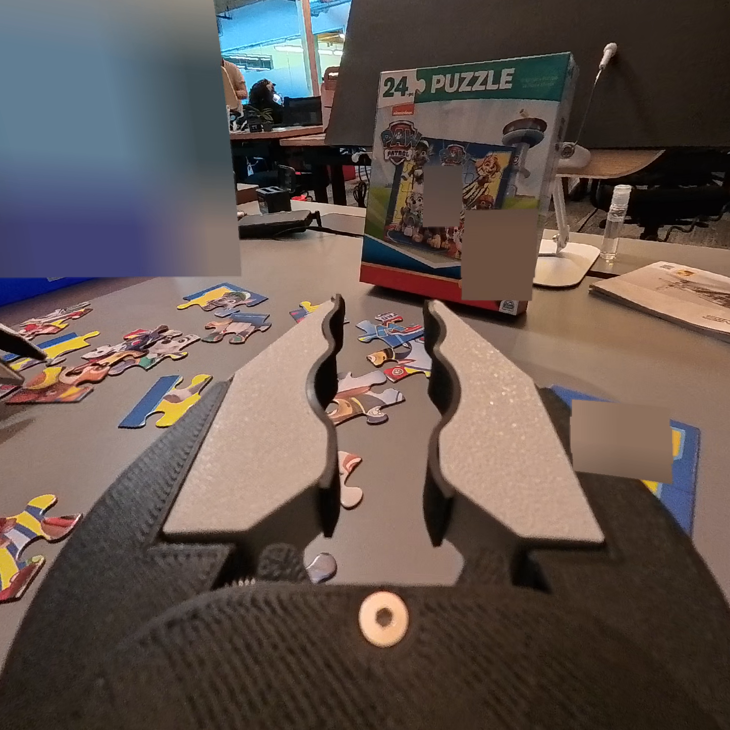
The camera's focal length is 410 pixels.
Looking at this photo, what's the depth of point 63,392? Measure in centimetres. Around 33.8 cm
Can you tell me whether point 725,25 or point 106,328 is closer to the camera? Point 725,25
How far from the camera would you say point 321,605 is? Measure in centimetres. Around 5.4 cm
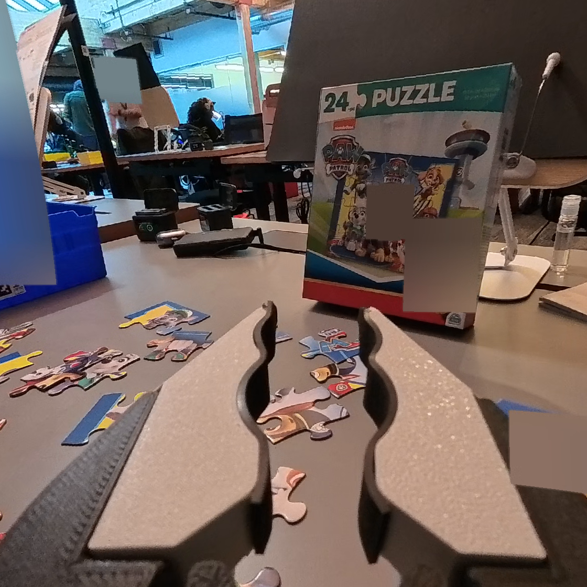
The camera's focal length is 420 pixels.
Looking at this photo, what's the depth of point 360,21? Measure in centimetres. Around 52.1 cm
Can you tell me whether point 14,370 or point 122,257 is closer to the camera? Point 14,370
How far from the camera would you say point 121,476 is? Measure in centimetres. Around 7.3 cm
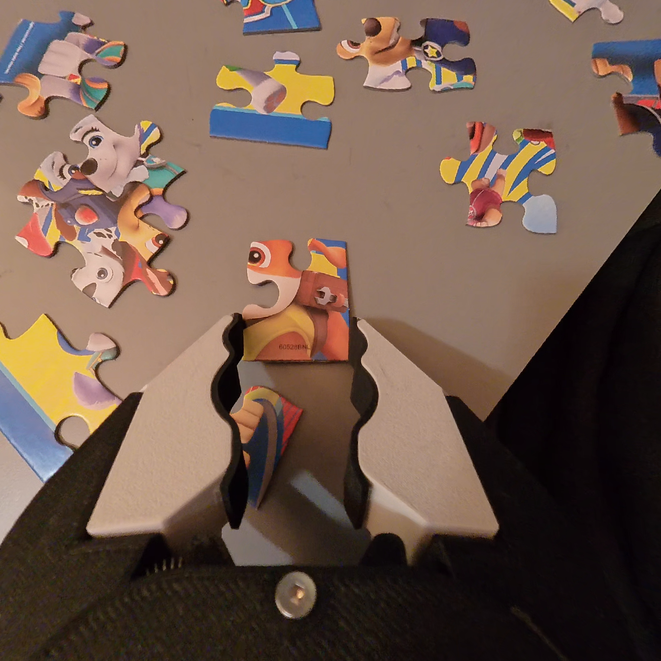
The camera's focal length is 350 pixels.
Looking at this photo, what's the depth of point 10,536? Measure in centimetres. Around 5.4 cm
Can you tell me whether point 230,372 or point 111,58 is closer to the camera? Point 230,372
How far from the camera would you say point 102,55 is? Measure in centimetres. Around 18.7 cm
